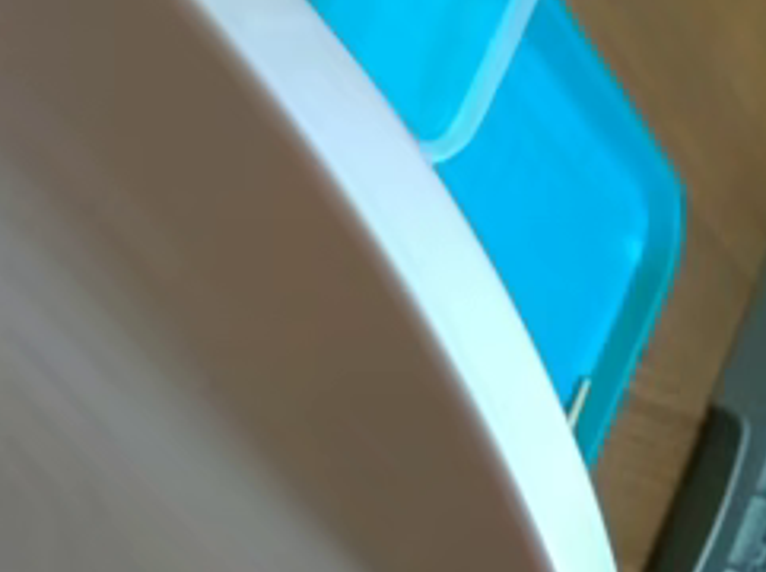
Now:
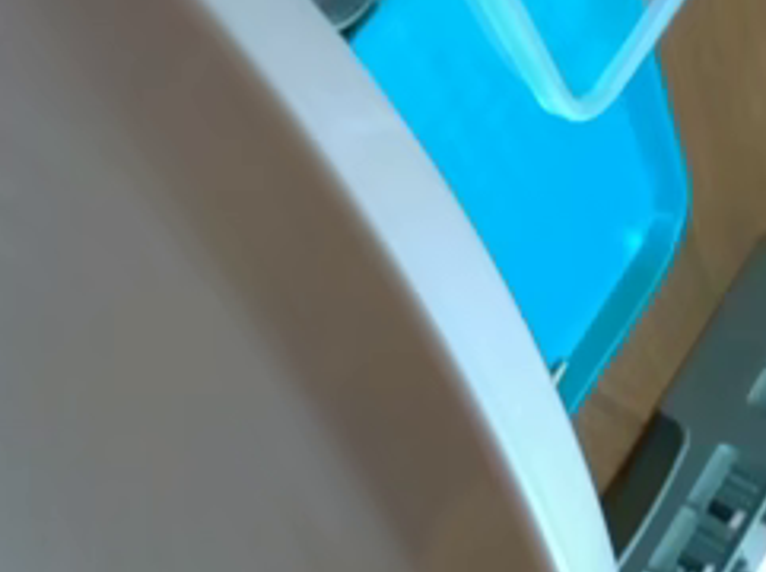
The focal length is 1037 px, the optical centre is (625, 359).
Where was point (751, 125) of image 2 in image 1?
[741, 100]
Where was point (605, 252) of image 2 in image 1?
[603, 262]
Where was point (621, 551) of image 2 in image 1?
[699, 552]
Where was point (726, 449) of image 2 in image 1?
out of view
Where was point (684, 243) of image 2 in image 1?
[696, 233]
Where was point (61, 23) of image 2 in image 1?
out of view
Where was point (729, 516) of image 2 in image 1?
out of view
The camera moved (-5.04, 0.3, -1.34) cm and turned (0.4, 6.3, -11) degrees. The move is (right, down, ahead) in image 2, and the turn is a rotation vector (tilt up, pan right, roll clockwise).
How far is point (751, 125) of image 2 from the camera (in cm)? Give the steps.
Same point in image 1: (741, 100)
Lens distortion: small
Without the rotation = (741, 100) rotated by (-0.4, -6.3, 11) degrees = (673, 126)
Parallax in x = 673 - 751 = -78 px
Pixels from centre = 673 - 625 = 48 px
Depth = (focal length * move right - pixels from centre * move ahead) / parallax = (1037 * (-5.04) - 48 * (-1.34)) / (-78) = (-5226.48 - (-64.32)) / (-78) = -5162.16 / (-78) = 66.2 cm
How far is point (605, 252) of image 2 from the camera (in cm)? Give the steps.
Same point in image 1: (603, 262)
Lens distortion: small
Without the rotation = (603, 262) rotated by (-0.4, -6.3, 11) degrees = (507, 255)
Parallax in x = 507 - 605 = -98 px
Pixels from centre = 507 - 625 = -118 px
Depth = (focal length * move right - pixels from centre * move ahead) / parallax = (1037 * (-5.04) - (-118) * (-1.34)) / (-98) = (-5226.48 - 158.12) / (-98) = -5384.6 / (-98) = 54.9 cm
